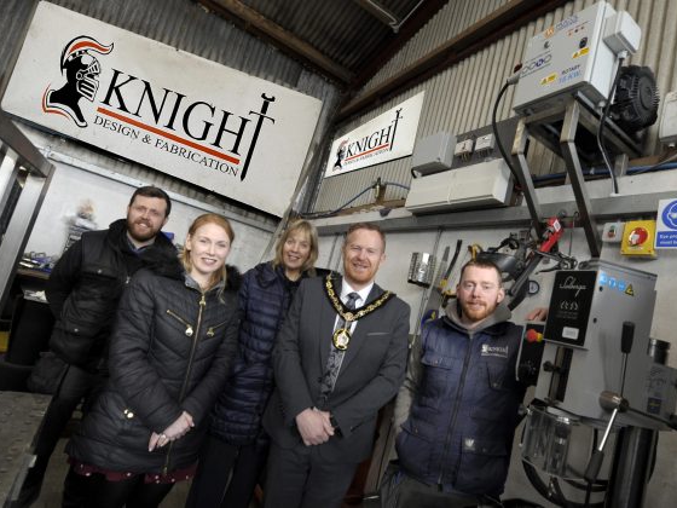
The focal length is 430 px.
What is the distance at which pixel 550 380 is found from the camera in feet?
3.91

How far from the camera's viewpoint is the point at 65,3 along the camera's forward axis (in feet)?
14.7

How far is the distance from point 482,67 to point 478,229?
1460 millimetres

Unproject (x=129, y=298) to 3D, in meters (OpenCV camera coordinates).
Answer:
(-0.66, 0.14, 1.37)

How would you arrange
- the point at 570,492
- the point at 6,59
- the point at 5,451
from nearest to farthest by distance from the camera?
the point at 5,451 < the point at 570,492 < the point at 6,59

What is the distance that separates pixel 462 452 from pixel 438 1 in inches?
171

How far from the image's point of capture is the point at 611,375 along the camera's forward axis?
1.11 m

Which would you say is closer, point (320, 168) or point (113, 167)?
point (113, 167)

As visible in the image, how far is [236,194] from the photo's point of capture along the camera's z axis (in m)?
4.86

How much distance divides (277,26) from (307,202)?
209 centimetres

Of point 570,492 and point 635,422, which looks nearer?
point 635,422

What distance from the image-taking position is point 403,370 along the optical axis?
1.55 metres

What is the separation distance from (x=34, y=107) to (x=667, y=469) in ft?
17.8

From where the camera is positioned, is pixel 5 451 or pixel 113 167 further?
pixel 113 167

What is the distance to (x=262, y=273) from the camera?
1.74 meters

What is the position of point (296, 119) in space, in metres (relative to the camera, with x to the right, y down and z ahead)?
(-0.49, -1.60, 5.10)

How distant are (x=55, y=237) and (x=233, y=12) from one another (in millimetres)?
3077

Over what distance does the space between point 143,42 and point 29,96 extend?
1231mm

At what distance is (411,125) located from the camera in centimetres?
401

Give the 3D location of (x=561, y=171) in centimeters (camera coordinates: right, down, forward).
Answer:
(124, -46, 240)

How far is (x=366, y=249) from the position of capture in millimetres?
1557

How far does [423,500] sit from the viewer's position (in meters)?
1.44

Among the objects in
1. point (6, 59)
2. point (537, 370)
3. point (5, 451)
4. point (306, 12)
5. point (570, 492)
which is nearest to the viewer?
point (5, 451)
